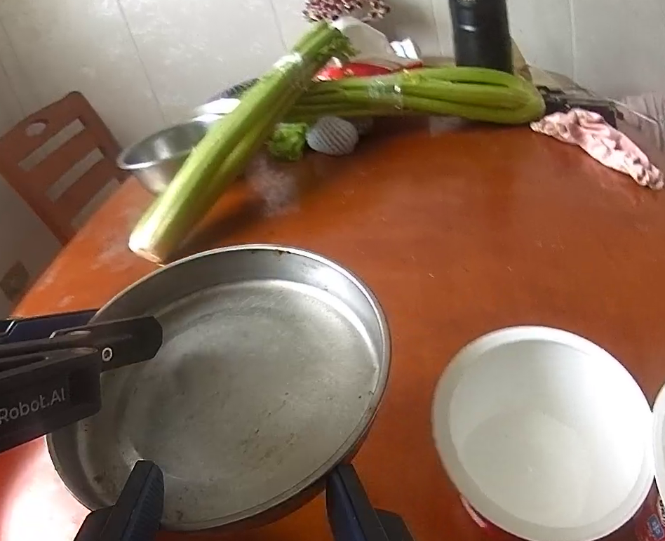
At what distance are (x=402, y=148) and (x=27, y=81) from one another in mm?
1229

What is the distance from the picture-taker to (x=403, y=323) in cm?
29.1

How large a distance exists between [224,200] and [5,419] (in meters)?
0.433

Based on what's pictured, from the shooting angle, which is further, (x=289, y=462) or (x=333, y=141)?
(x=333, y=141)

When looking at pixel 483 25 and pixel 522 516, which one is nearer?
pixel 522 516

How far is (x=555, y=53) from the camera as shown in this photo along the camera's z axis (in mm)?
976

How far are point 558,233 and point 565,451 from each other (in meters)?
0.226

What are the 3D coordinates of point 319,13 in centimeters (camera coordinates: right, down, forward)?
(0.1, -59.2, 86.9)

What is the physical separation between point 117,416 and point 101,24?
125.2 cm

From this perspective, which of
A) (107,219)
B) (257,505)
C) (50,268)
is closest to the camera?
(257,505)

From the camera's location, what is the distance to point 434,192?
43.3 centimetres

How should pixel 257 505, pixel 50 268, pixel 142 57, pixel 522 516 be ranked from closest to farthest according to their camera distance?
pixel 257 505 → pixel 522 516 → pixel 50 268 → pixel 142 57

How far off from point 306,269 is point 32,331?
12.2cm

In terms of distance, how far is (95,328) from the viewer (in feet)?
0.461

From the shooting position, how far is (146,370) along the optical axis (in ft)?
0.560

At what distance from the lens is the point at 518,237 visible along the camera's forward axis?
35.9 cm

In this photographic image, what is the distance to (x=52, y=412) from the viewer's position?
87mm

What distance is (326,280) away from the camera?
183 mm

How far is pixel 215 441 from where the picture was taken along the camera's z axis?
0.460ft

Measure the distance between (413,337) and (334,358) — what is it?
5.16 inches

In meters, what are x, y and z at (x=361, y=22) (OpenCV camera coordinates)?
(0.064, -0.398, 0.612)

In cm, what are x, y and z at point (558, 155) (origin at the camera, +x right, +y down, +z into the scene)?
(29.2, -15.9, 49.1)

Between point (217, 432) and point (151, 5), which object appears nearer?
point (217, 432)
